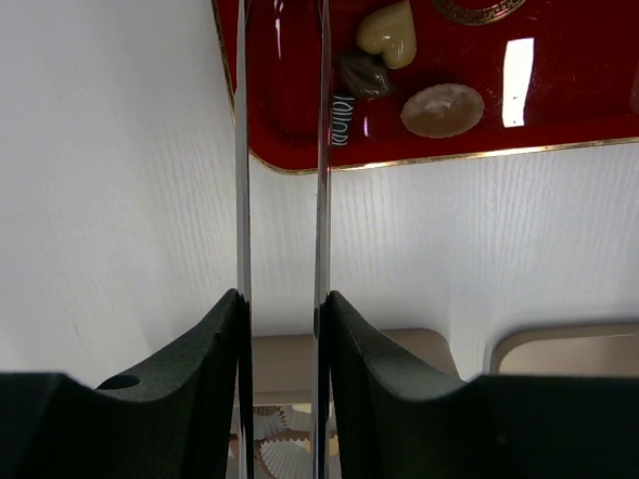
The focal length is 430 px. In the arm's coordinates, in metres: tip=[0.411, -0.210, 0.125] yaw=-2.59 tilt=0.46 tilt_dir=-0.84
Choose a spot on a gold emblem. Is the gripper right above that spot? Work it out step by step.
Gold emblem: pixel (447, 5)
Where the gripper would land: (301, 204)
Offset right in the picture ≈ 0.066 m
Offset up in the picture ≈ 0.100 m
Picture right, in the arm's axes = (cos(yaw), sin(yaw)) = (cos(-2.59), sin(-2.59)) = (-0.852, -0.524)
Picture up, in the arm's axes = (-sin(yaw), cos(yaw)) = (0.524, -0.852)
Move = offset right · picture right + offset up · picture up = 0.066 · (-0.852, -0.524) + 0.100 · (0.524, -0.852) = (-0.004, -0.120) m
Target = tip + move = (0.411, -0.210) + (-0.004, -0.120) = (0.407, -0.330) m
Length of the move = √((-0.004)² + (-0.120)²) = 0.120 m
Lined up (within 0.02 m)? 0.120 ≥ 0.02, so no
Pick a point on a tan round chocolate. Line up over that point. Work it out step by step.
Tan round chocolate: pixel (445, 111)
Where the gripper would land: (301, 204)
Offset right in the picture ≈ 0.068 m
Offset up in the picture ≈ 0.055 m
Picture right, in the arm's axes = (cos(yaw), sin(yaw)) = (cos(-2.59), sin(-2.59)) = (-0.852, -0.524)
Picture up, in the arm's axes = (-sin(yaw), cos(yaw)) = (0.524, -0.852)
Move = offset right · picture right + offset up · picture up = 0.068 · (-0.852, -0.524) + 0.055 · (0.524, -0.852) = (-0.029, -0.082) m
Target = tip + move = (0.411, -0.210) + (-0.029, -0.082) = (0.382, -0.292) m
Length of the move = √((-0.029)² + (-0.082)²) = 0.087 m
Lined up before the move (within 0.02 m)? 0.087 ≥ 0.02, so no
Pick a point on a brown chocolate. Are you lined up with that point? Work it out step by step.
Brown chocolate: pixel (362, 73)
Where the gripper would land: (301, 204)
Offset right in the picture ≈ 0.029 m
Offset up in the picture ≈ 0.072 m
Picture right, in the arm's axes = (cos(yaw), sin(yaw)) = (cos(-2.59), sin(-2.59)) = (-0.852, -0.524)
Picture up, in the arm's axes = (-sin(yaw), cos(yaw)) = (0.524, -0.852)
Move = offset right · picture right + offset up · picture up = 0.029 · (-0.852, -0.524) + 0.072 · (0.524, -0.852) = (0.013, -0.077) m
Target = tip + move = (0.411, -0.210) + (0.013, -0.077) = (0.424, -0.287) m
Length of the move = √(0.013² + (-0.077)²) = 0.078 m
Lined up (within 0.02 m)? 0.078 ≥ 0.02, so no
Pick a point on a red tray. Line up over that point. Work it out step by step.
Red tray: pixel (582, 100)
Where the gripper would land: (301, 204)
Offset right in the picture ≈ 0.137 m
Offset up in the picture ≈ 0.060 m
Picture right, in the arm's axes = (cos(yaw), sin(yaw)) = (cos(-2.59), sin(-2.59)) = (-0.852, -0.524)
Picture up, in the arm's axes = (-sin(yaw), cos(yaw)) = (0.524, -0.852)
Move = offset right · picture right + offset up · picture up = 0.137 · (-0.852, -0.524) + 0.060 · (0.524, -0.852) = (-0.085, -0.123) m
Target = tip + move = (0.411, -0.210) + (-0.085, -0.123) = (0.326, -0.333) m
Length of the move = √((-0.085)² + (-0.123)²) = 0.150 m
Lined up before the move (within 0.02 m)? 0.150 ≥ 0.02, so no
